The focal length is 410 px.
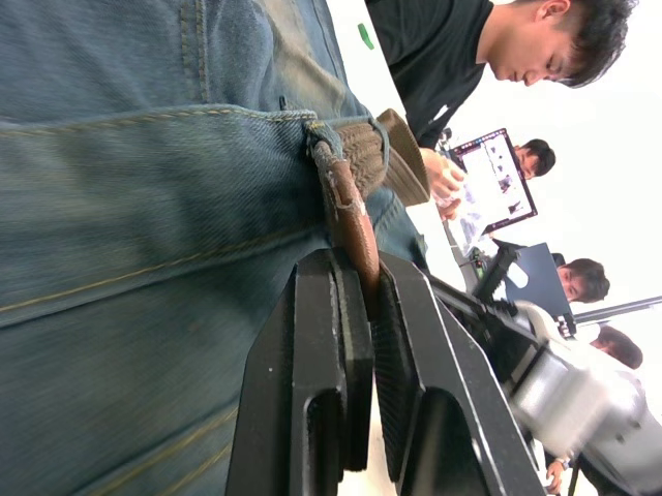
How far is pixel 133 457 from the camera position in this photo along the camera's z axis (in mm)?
90

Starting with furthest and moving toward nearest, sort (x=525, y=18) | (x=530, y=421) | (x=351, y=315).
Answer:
(x=525, y=18) → (x=530, y=421) → (x=351, y=315)

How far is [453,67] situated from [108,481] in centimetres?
103.0

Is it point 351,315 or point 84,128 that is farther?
point 84,128

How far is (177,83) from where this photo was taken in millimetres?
121

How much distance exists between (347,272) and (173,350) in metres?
0.051

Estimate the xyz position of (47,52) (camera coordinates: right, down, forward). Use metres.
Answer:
(-0.070, -0.049, 0.100)

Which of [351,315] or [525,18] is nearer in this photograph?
[351,315]

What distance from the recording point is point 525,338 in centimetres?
21.2

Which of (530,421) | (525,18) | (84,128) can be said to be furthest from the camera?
(525,18)

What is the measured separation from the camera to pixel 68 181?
90 mm

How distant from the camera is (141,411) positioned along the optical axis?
9.2cm

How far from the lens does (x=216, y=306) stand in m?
0.106

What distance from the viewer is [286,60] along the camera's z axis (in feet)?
0.796

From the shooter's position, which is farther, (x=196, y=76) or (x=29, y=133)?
(x=196, y=76)

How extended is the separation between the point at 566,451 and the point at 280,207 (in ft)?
0.609

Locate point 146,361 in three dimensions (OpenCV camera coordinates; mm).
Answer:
(-42, 27, 94)

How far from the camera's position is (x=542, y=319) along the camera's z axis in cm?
22.7

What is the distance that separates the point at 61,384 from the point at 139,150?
55 mm

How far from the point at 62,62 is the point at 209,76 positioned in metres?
0.041

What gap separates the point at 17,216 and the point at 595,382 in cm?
23.7

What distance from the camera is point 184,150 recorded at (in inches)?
4.04

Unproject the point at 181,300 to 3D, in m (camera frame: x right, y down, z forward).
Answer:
(-0.036, 0.013, 0.101)
